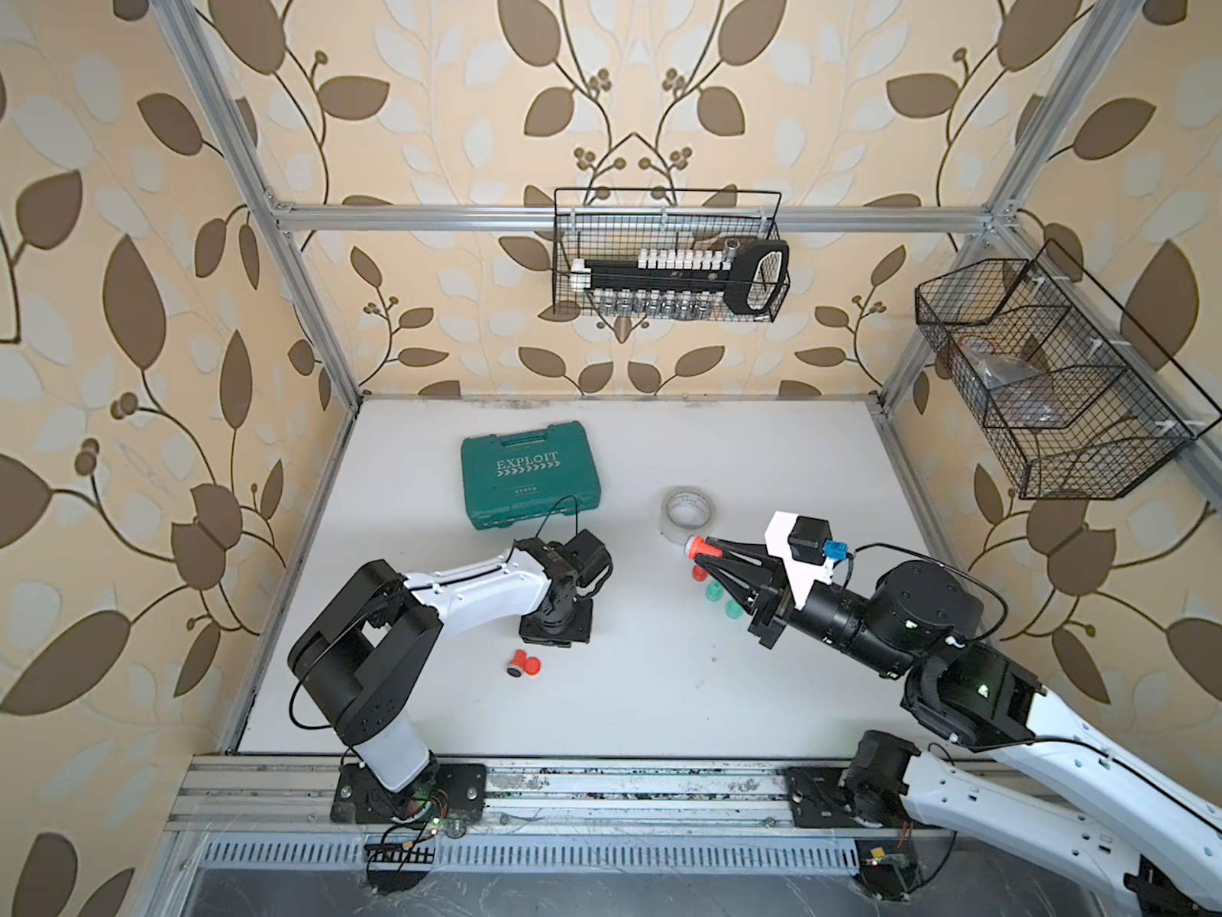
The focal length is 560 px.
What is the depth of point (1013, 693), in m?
0.47
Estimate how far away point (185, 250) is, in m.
0.77
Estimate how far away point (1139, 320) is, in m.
0.68
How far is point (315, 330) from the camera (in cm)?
110.9
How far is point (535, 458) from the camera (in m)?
1.07
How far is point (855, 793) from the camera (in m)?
0.66
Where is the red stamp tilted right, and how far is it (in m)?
(515, 670), 0.849 m
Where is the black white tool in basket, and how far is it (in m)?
(751, 278), 0.853 m
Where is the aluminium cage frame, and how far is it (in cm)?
(1011, 219), 89.6 cm
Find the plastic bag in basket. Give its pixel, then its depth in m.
(1020, 393), 0.715 m
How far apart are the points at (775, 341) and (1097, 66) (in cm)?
57.0
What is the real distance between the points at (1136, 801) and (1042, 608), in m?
0.51
